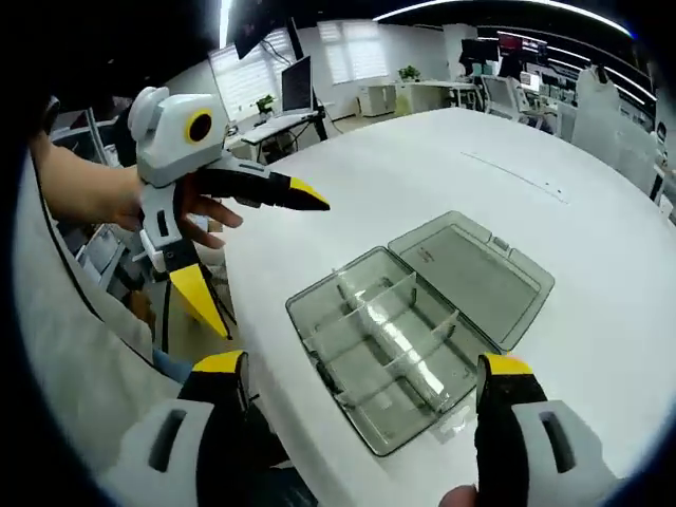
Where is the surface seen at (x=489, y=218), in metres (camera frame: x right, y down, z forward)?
(0.208, -0.060, 0.294)

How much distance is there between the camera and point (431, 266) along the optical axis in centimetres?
23.2

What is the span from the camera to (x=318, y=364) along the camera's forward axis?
16.2 centimetres

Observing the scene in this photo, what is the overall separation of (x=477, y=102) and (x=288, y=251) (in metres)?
4.382

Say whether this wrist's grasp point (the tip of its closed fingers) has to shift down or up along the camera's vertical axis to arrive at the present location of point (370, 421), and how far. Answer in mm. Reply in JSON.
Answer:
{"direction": "down", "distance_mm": 86}

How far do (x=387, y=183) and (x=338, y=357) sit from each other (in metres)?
0.333

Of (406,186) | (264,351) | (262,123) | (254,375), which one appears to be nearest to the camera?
(254,375)

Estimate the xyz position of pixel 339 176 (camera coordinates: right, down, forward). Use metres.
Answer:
(-0.033, -0.181, 0.479)

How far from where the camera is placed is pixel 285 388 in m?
0.188

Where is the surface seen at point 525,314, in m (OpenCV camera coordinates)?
(0.164, 0.055, 0.162)

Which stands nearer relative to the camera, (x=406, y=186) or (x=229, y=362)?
(x=229, y=362)

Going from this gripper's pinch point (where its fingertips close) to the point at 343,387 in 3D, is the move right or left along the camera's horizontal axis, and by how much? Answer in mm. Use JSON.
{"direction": "left", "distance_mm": 21}

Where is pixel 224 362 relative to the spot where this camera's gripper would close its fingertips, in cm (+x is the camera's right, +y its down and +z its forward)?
(-7.3, -0.5, -4.3)

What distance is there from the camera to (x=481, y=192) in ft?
1.121

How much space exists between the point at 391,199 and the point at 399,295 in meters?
0.222

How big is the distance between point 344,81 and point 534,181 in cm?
486.1

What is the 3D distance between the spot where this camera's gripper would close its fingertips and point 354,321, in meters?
0.057

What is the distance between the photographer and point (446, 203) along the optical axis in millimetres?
337

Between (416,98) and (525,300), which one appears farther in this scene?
(416,98)

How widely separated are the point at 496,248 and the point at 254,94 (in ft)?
14.955

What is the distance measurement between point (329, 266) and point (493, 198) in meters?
0.302

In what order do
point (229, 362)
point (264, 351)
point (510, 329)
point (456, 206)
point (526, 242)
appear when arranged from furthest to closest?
point (456, 206)
point (526, 242)
point (264, 351)
point (510, 329)
point (229, 362)

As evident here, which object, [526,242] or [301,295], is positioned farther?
[526,242]

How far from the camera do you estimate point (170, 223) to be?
0.365 feet

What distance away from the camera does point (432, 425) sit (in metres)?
0.108

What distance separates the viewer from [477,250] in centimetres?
24.3

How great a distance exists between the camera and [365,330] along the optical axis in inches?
8.14
